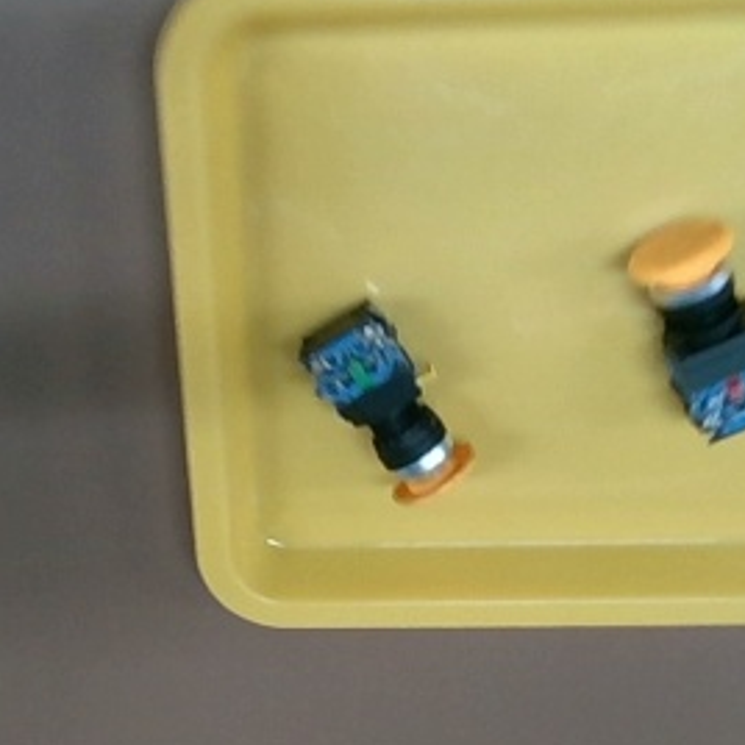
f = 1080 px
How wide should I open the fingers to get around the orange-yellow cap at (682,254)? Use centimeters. Approximately 3.6 cm.
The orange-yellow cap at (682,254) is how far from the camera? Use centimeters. Approximately 38.6 cm.
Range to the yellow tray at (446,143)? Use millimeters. Approximately 400 mm.
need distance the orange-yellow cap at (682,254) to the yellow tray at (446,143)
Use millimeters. Approximately 95 mm.
